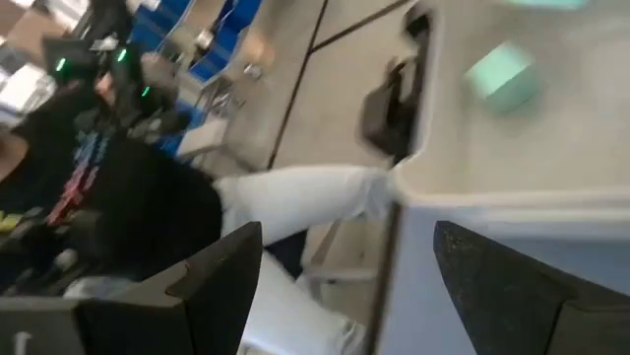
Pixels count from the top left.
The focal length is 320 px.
Distance, the surface at (455,154) to the surface at (590,51)? Reply in plain English. Answer: Straight-line distance, the surface at (455,154) to the surface at (590,51): 10.3 centimeters.
what is distance between the surface at (417,181) and the surface at (343,139)
Answer in a sentence. Answer: The distance of the surface at (417,181) from the surface at (343,139) is about 138.9 centimeters.
Need the farther of the surface at (18,303) and the surface at (417,181) from the camera. Answer in a sentence. Answer: Of the surface at (18,303) and the surface at (417,181), the one farther from the camera is the surface at (417,181).
